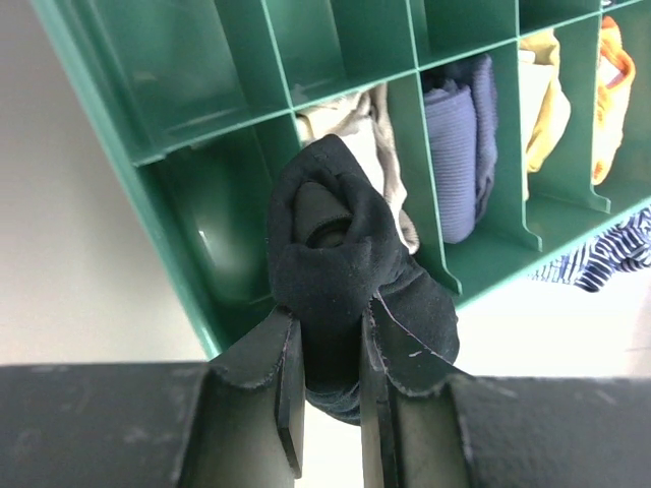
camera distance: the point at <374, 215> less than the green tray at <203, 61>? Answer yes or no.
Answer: Yes.
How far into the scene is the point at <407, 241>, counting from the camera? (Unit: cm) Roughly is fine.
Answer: 21 cm.
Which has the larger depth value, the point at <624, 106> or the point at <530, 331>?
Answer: The point at <530, 331>.
